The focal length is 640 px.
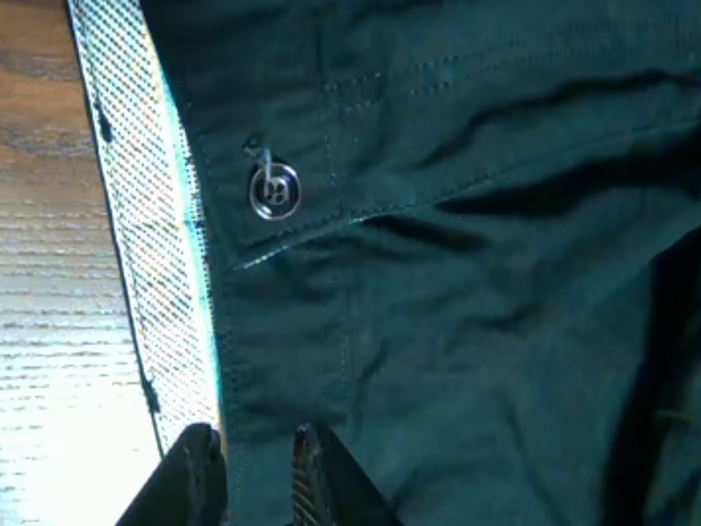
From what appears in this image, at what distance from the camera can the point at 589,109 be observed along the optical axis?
223 mm

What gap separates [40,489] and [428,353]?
4.93 inches

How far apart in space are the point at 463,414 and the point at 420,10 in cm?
13.2

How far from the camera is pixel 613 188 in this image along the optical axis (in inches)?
9.26

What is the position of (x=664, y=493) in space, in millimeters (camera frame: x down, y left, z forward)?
(92, -123, 279)

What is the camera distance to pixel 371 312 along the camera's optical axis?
201 millimetres

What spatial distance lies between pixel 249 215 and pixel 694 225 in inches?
6.76

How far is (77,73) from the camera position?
0.498 ft

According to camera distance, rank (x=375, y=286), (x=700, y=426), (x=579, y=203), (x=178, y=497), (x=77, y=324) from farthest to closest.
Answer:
(x=700, y=426), (x=579, y=203), (x=375, y=286), (x=77, y=324), (x=178, y=497)

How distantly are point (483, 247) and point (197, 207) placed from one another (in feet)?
0.313

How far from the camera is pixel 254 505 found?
68mm

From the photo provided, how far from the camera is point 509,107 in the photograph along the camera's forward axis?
20.9cm

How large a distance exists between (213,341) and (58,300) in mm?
44

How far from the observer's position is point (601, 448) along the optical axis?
262mm

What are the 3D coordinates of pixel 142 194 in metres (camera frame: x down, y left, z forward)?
(-0.018, 0.055, 0.164)

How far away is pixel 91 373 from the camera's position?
0.174 meters

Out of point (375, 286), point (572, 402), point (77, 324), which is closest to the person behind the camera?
point (77, 324)

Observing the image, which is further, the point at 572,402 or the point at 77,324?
the point at 572,402

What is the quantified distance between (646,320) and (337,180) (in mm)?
142

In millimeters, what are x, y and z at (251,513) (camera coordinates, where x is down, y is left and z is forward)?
(26, 10, 67)

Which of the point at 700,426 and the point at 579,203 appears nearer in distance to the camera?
the point at 579,203

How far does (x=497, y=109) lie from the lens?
0.680 feet

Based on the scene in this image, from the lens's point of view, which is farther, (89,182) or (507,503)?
(507,503)
